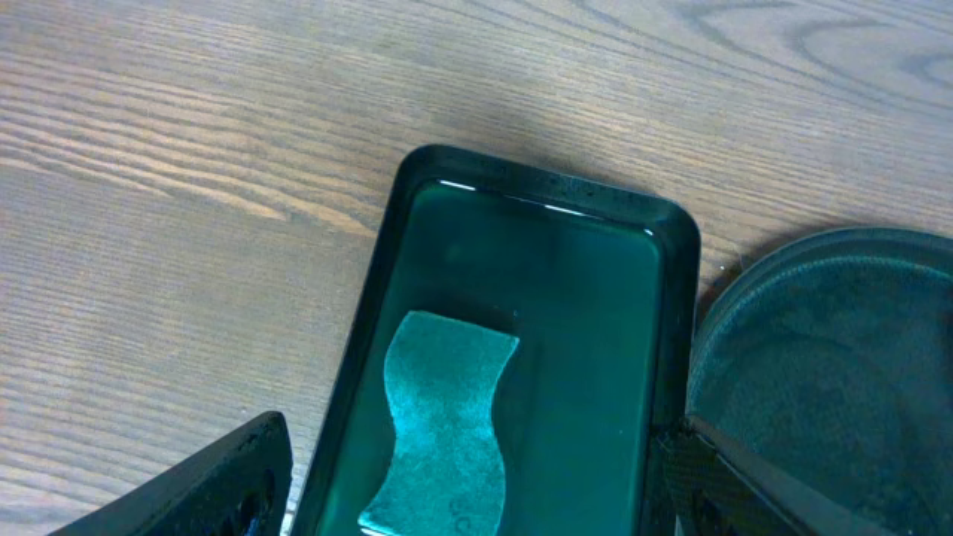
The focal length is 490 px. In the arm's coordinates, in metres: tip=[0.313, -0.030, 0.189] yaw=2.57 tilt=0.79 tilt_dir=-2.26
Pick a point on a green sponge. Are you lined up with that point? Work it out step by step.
Green sponge: pixel (441, 493)
Spot straight below the gripper: (440, 434)
Gap right in the picture ≈ 0.002 m
Gap up in the picture ≈ -0.029 m
Picture right, in the arm's axes = (cos(yaw), sin(yaw)) = (cos(2.57), sin(2.57)) = (-0.841, 0.541)
Picture up, in the arm's axes = (-sin(yaw), cos(yaw)) = (-0.541, -0.841)
Move = gap right * picture right + gap up * picture up = 0.002 * (-0.841, 0.541) + (-0.029) * (-0.541, -0.841) = (0.014, 0.025) m
Target = tip + move = (0.313, -0.030) + (0.014, 0.025) = (0.327, -0.005) m
Distance to move = sqrt(0.014^2 + 0.025^2) = 0.029 m
Lined up (within 0.02 m)? 0.029 >= 0.02, so no
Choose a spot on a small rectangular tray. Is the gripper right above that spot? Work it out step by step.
Small rectangular tray: pixel (544, 255)
Spot straight below the gripper: (440, 434)
Gap right in the picture ≈ 0.066 m
Gap up in the picture ≈ 0.114 m
Picture right, in the arm's axes = (cos(yaw), sin(yaw)) = (cos(2.57), sin(2.57)) = (-0.841, 0.541)
Picture up, in the arm's axes = (-sin(yaw), cos(yaw)) = (-0.541, -0.841)
Move = gap right * picture right + gap up * picture up = 0.066 * (-0.841, 0.541) + 0.114 * (-0.541, -0.841) = (-0.117, -0.060) m
Target = tip + move = (0.313, -0.030) + (-0.117, -0.060) = (0.196, -0.090) m
Distance to move = sqrt((-0.117)^2 + (-0.060)^2) = 0.131 m
Lined up (within 0.02 m)? 0.131 >= 0.02, so no
